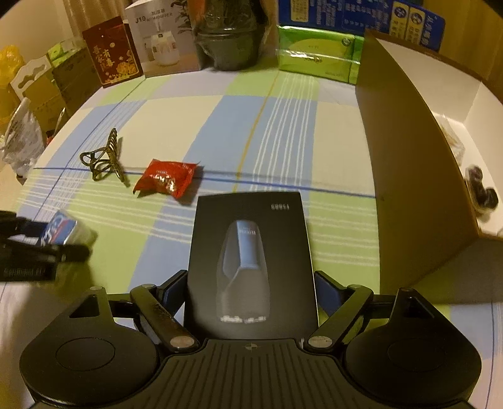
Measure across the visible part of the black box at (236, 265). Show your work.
Actual span ≈ 6.7 cm
Opposite edges: (188, 265), (311, 266)
Span in pixels = √((311 - 188)² + (266 - 265)²) = 123 px
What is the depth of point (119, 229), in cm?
21.9
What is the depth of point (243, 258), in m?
0.12
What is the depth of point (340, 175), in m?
0.24
